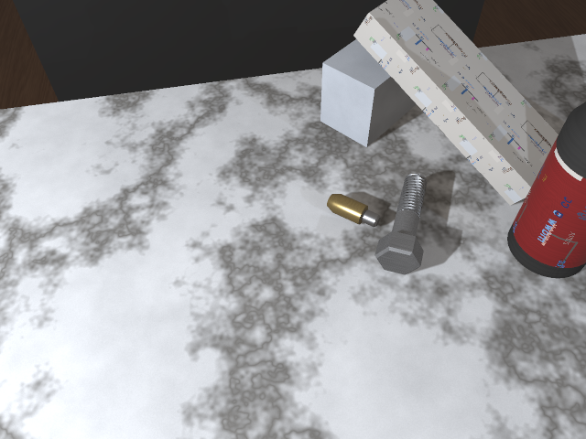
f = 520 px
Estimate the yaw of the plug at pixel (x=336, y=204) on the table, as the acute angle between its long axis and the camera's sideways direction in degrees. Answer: 32
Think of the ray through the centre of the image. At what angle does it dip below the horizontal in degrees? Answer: 52
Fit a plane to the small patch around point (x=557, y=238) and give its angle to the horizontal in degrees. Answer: 90
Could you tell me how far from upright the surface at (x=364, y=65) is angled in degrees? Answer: 90
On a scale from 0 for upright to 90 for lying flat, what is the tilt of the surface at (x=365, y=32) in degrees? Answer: 0
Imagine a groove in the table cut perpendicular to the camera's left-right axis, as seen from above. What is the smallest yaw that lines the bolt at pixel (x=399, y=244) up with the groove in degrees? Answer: 18
